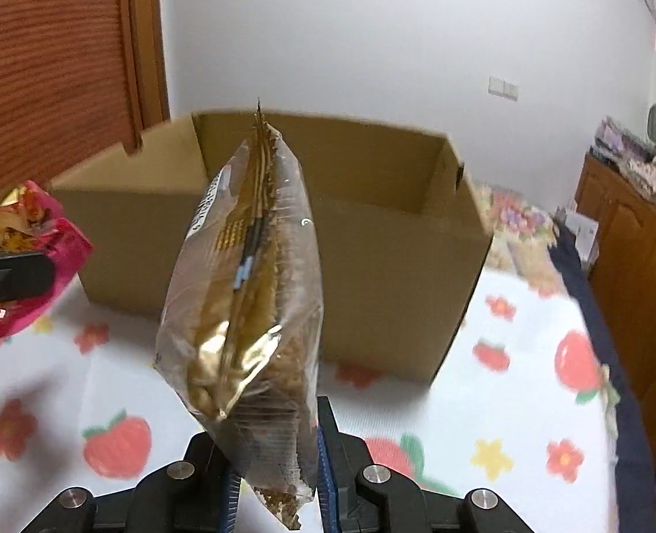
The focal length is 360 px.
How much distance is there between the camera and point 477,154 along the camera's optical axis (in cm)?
186.0

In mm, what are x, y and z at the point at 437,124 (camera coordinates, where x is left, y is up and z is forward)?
(-625, 800, 1825)

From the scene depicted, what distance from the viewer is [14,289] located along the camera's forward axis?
97 mm

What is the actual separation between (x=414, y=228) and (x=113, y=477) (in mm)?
222

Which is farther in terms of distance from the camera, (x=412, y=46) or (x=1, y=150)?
(x=412, y=46)

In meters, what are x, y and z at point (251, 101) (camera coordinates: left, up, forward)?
(0.424, 1.003, 1.950)

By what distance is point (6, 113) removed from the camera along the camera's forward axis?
1.770 feet

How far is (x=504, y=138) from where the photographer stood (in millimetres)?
1760

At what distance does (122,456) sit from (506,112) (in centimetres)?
212.9

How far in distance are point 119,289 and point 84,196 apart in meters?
0.088

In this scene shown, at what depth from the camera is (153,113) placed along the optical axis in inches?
72.86

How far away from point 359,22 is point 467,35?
0.572 meters

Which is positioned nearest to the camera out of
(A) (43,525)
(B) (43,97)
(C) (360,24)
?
(A) (43,525)

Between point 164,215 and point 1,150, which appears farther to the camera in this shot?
point 1,150

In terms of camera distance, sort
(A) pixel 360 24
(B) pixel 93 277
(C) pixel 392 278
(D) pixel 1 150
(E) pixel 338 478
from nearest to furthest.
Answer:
(E) pixel 338 478
(C) pixel 392 278
(B) pixel 93 277
(D) pixel 1 150
(A) pixel 360 24

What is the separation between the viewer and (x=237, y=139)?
0.406m

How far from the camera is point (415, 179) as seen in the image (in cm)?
39.0

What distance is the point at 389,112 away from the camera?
72.76 inches

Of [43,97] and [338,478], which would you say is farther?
[43,97]

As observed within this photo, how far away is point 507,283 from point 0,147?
1.032 meters

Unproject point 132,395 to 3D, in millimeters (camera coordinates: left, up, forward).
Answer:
(133, -87, 207)

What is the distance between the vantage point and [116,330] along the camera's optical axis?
0.836 ft

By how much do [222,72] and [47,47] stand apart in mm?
1393
